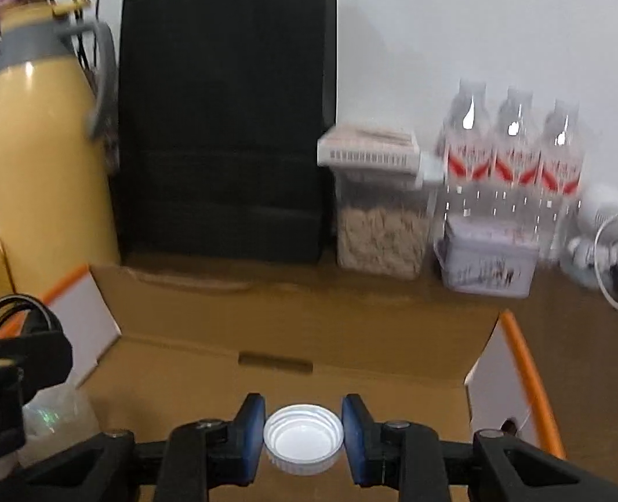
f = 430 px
Give the depth of the spot at (153, 318) relative to the camera.
(a) 22.6 cm (b) 33.1 cm
Answer: b
Give the depth of the spot at (341, 35) relative to the camera.
(a) 49.5 cm (b) 78.7 cm
Answer: a
Give the depth of the spot at (345, 484) relative to the camera.
(a) 22.4 cm (b) 10.4 cm
Answer: a
Give the depth of the spot at (406, 217) relative to the camera.
(a) 20.9 cm (b) 193.5 cm (c) 92.1 cm (d) 43.9 cm
Answer: d
